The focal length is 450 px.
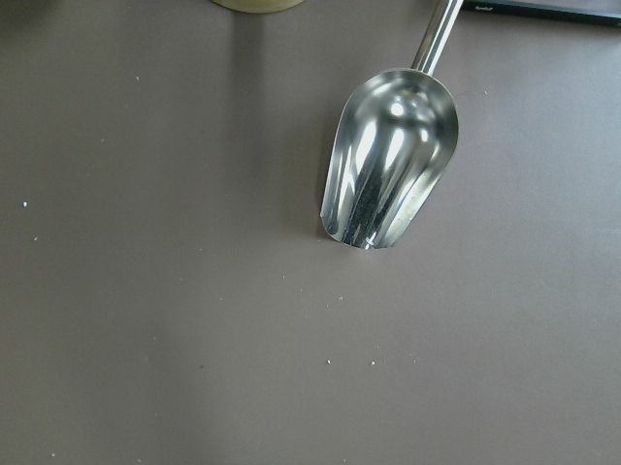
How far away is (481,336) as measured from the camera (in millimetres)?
407

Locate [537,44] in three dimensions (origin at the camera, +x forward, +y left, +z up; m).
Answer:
(0.415, -0.209, 0.174)

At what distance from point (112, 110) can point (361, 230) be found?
8.72 inches

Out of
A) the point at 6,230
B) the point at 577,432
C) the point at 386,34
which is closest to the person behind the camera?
the point at 6,230

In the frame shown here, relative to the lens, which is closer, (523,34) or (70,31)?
(70,31)

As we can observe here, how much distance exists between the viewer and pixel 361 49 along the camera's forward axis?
38.8 cm

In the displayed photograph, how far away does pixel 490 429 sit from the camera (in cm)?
40.9

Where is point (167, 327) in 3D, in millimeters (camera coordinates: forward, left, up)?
(364, 117, -79)

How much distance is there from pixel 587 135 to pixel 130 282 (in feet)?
1.42

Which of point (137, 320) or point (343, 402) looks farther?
point (343, 402)

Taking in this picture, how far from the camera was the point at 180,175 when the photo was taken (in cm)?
36.5

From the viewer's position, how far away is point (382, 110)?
35.8 centimetres

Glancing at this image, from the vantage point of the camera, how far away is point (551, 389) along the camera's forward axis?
419 mm

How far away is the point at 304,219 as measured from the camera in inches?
15.03

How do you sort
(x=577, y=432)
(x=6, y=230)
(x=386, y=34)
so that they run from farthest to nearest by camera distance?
1. (x=577, y=432)
2. (x=386, y=34)
3. (x=6, y=230)

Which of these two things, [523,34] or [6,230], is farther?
[523,34]

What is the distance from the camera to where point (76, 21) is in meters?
0.35

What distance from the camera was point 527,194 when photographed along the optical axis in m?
0.41

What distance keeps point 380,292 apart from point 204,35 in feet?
0.86

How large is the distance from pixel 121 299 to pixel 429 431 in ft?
0.94

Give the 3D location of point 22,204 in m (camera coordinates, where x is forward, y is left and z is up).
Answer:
(0.347, 0.224, 0.020)

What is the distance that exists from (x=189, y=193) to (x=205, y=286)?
77mm

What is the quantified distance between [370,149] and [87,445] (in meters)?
0.33
